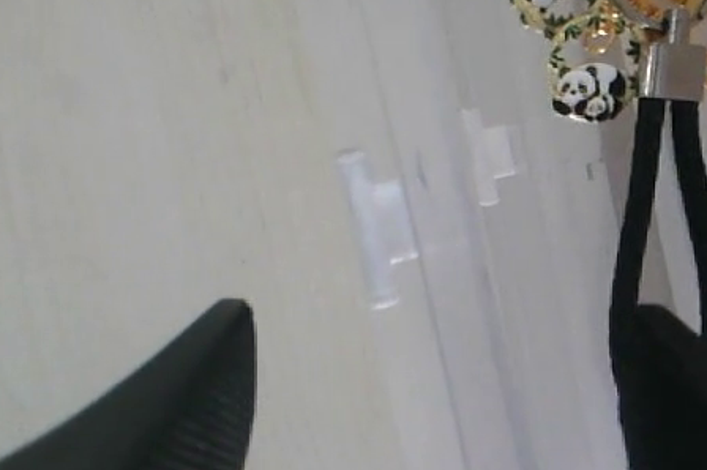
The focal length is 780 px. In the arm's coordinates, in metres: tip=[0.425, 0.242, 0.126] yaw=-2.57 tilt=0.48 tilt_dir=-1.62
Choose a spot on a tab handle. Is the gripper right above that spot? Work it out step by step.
Tab handle: pixel (371, 229)
Spot straight below the gripper: (327, 258)
Offset right in the picture ≈ 0.014 m
Offset up in the picture ≈ 0.009 m
Picture right, in the arm's axes = (cos(yaw), sin(yaw)) = (cos(-2.57), sin(-2.57)) = (-0.841, -0.541)
Picture up, in the arm's axes = (-sin(yaw), cos(yaw)) = (0.541, -0.841)
Move = offset right * picture right + offset up * picture up = 0.014 * (-0.841, -0.541) + 0.009 * (0.541, -0.841) = (-0.007, -0.015) m
New position = tip + move = (0.425, 0.242) + (-0.007, -0.015) = (0.418, 0.227) m
Distance to move = sqrt((-0.007)^2 + (-0.015)^2) = 0.017 m
Lined up (within 0.02 m)? 0.017 < 0.02, so yes
